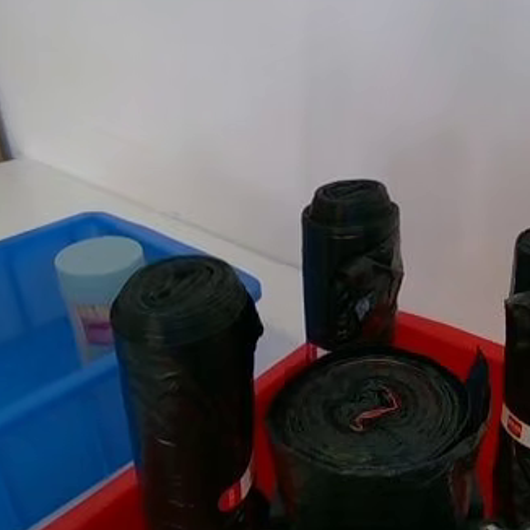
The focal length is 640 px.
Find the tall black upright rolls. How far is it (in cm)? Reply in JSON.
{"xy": [184, 384], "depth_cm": 18.1}
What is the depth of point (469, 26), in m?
0.371
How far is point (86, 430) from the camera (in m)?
0.312
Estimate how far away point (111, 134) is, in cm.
63.4
